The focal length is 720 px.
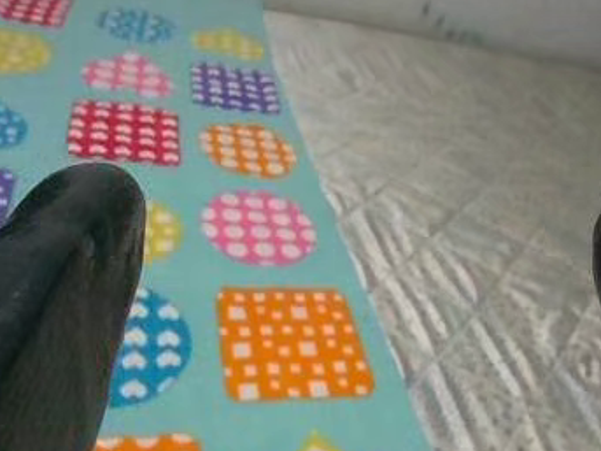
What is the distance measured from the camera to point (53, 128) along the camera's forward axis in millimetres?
863

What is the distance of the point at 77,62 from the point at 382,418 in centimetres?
66.5

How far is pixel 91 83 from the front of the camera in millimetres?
968

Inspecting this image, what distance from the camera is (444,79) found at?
1334 mm

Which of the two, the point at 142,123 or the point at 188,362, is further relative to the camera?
the point at 142,123

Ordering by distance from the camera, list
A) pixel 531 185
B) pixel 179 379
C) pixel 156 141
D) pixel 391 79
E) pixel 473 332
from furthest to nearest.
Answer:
pixel 391 79 > pixel 531 185 > pixel 156 141 > pixel 473 332 > pixel 179 379

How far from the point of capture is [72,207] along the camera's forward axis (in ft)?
0.282

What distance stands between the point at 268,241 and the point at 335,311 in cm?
12.0

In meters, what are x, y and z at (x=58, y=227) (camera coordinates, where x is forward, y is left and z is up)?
(0.081, 0.027, 0.000)

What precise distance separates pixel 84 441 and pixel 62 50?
1.019 m

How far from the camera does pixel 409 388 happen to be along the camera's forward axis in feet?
2.170

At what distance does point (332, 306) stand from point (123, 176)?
63.9 cm

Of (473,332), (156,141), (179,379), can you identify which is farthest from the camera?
(156,141)

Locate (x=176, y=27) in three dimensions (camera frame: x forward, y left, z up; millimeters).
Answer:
(1192, 210, 334)

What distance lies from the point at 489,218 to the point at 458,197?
53 mm

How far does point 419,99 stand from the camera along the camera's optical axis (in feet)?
4.011

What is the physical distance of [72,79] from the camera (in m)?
0.964

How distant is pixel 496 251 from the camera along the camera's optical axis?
885 mm

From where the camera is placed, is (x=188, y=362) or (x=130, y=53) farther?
(x=130, y=53)

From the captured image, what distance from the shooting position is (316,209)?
33.95 inches

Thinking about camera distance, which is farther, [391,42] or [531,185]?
[391,42]

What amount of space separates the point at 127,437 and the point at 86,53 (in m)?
0.652

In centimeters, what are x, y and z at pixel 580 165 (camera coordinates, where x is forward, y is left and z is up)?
(116.4, -46.3, 9.9)
